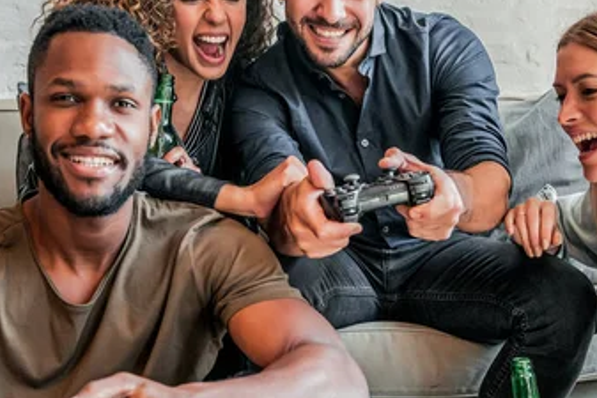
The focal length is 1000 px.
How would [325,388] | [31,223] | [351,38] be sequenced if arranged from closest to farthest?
[325,388]
[31,223]
[351,38]

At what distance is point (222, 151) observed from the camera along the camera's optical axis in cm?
183

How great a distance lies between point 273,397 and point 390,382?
0.61 m

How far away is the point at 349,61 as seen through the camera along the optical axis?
1.78 m

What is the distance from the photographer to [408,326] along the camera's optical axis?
1.66m

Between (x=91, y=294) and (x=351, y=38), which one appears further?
(x=351, y=38)

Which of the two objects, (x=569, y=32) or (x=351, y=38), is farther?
(x=351, y=38)

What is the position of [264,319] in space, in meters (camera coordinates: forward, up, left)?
(1.20, -0.14, 0.04)

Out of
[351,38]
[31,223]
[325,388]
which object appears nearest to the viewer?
[325,388]

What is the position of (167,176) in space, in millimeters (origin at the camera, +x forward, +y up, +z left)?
(1545, 36, 203)

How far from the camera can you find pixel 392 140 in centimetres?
177

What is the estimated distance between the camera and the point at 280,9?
260 cm

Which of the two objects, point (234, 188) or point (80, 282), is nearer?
point (80, 282)

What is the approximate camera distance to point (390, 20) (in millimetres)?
1839

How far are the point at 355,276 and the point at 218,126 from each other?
0.38 metres

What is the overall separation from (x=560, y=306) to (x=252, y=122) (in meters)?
0.61

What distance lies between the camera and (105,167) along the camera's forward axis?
1234 mm

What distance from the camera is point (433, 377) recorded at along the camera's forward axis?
1636 millimetres

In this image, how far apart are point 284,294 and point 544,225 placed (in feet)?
1.68

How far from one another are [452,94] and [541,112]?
427 millimetres

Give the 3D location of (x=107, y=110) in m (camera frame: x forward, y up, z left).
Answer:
(1.25, 0.11, 0.24)

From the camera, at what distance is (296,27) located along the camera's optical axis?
1745 mm

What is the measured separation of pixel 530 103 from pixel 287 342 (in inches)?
50.7
